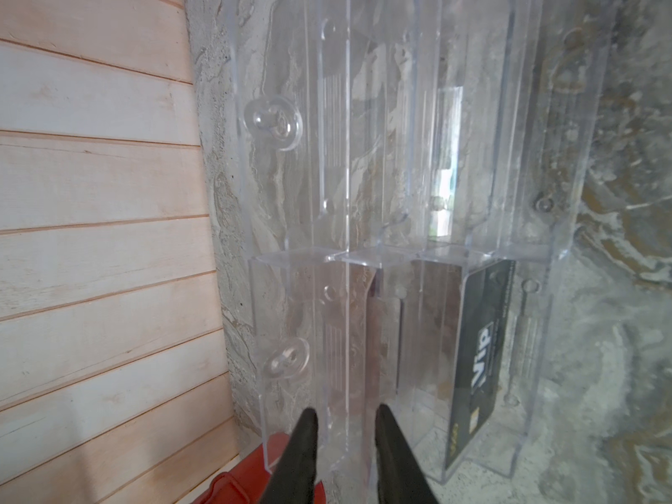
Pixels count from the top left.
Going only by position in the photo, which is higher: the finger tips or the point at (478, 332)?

In the photo, the point at (478, 332) appears higher than the finger tips.

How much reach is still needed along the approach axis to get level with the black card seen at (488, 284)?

The black card seen at (488, 284) is 0.042 metres ahead.

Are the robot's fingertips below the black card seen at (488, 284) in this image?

Yes.

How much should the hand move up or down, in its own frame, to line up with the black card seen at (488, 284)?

The TCP, moving up or down in the end effector's frame to center on the black card seen at (488, 284), needs to go 0.023 metres up.

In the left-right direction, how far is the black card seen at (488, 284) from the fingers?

About 0.062 metres right, I think.

